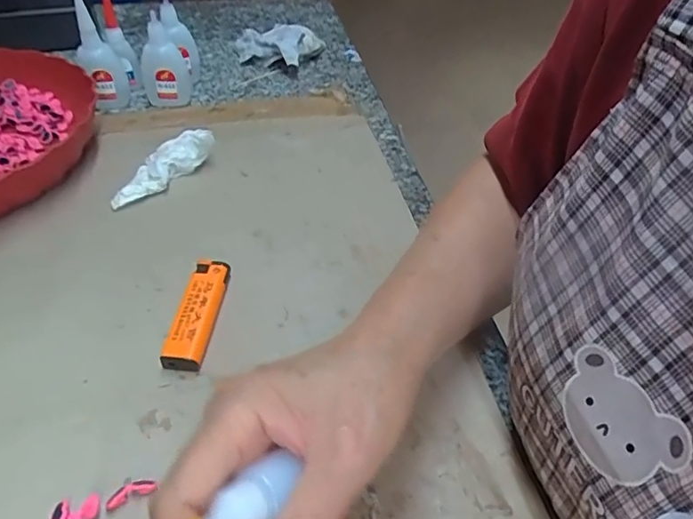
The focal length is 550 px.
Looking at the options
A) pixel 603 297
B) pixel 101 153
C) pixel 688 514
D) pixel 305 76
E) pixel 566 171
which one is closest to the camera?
pixel 688 514

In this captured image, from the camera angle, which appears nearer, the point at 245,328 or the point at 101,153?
the point at 245,328

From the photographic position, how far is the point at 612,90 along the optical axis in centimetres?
24.2

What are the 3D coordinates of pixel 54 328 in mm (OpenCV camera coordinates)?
(-187, 44, 349)

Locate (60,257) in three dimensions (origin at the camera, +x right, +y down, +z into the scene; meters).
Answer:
(-0.204, -0.002, 0.389)

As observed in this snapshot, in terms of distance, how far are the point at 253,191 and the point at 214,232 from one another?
64mm

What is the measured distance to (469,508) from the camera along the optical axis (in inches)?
10.62

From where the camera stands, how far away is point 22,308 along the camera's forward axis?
361 millimetres

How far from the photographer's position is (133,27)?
74.3cm

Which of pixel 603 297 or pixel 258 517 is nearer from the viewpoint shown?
pixel 258 517

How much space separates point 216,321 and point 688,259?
25.2cm

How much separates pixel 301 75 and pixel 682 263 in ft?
1.700

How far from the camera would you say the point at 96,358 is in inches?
13.05

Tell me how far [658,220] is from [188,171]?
36.6cm

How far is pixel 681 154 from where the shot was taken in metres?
0.189

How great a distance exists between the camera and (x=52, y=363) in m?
0.328

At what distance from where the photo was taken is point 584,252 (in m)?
0.226

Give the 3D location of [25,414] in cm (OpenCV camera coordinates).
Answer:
(-17.8, 8.6, 30.2)

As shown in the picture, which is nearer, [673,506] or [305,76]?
[673,506]

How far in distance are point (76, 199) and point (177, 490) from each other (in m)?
0.323

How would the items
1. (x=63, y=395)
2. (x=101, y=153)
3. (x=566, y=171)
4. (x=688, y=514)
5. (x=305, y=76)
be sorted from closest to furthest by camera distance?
(x=688, y=514)
(x=566, y=171)
(x=63, y=395)
(x=101, y=153)
(x=305, y=76)

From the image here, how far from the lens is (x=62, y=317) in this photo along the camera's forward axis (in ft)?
1.165

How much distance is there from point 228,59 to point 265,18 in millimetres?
156
